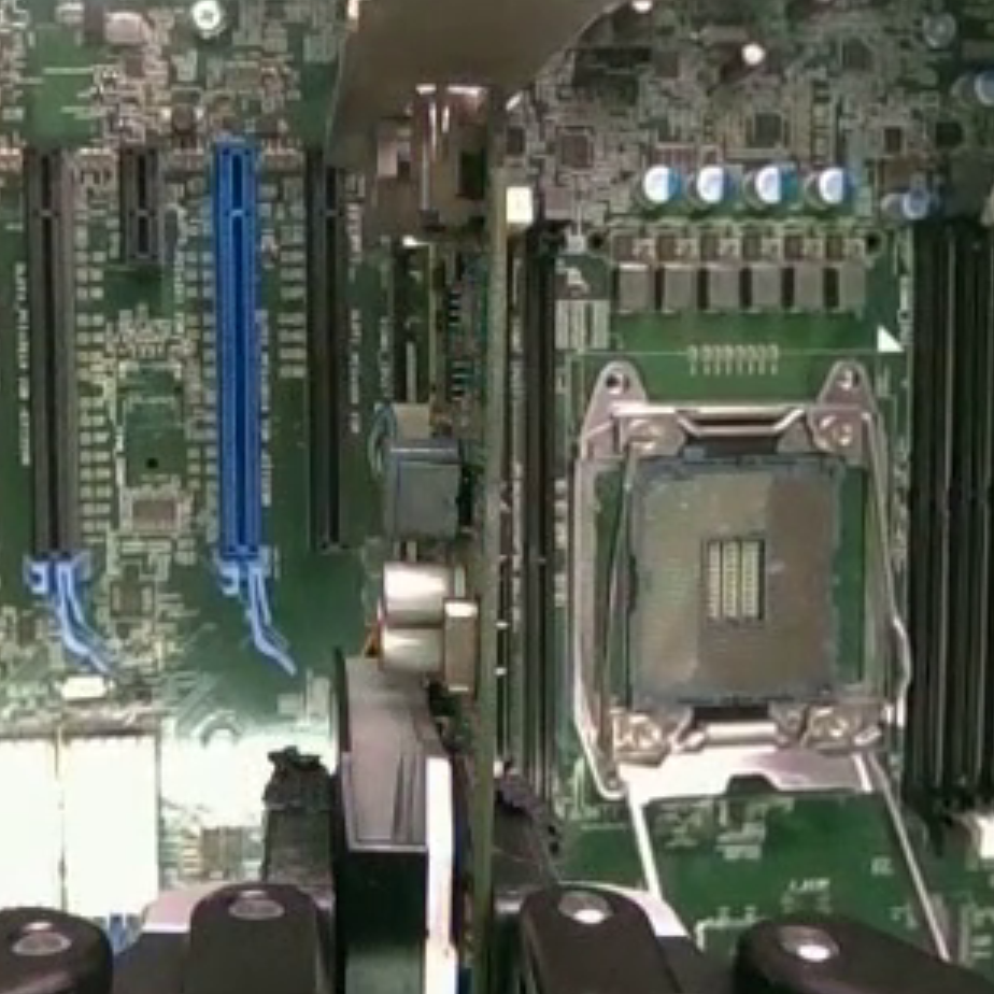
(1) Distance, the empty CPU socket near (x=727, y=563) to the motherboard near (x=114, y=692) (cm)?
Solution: 14.5 cm
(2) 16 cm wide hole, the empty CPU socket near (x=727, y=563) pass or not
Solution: yes
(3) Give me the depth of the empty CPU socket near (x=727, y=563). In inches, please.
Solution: 11.8 in
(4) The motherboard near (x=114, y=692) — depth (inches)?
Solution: 11.3 in
